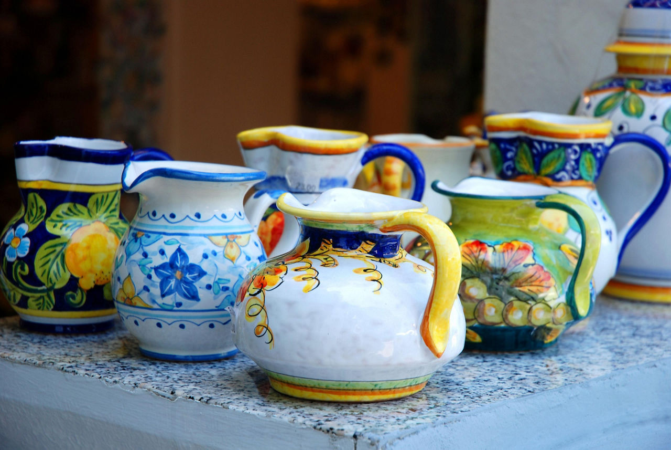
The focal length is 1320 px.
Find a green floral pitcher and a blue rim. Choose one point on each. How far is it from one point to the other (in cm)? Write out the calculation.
Green floral pitcher: pixel (519, 262), depth ≈ 114.0 cm
Blue rim: pixel (191, 176), depth ≈ 105.6 cm
Offset across the image ≈ 28.3 cm
Depth offset = 114.0 − 105.6 = 8.4 cm
Distance = √(offset across the image² + depth offset²) = √(28.3² + 8.4²) = 29.5 cm
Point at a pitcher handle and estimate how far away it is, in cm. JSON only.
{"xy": [440, 274], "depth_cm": 97.3}
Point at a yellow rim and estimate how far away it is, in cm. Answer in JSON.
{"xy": [341, 215], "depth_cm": 98.7}
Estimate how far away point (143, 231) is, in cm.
108.5
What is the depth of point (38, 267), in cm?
115.2
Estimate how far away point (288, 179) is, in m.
1.239
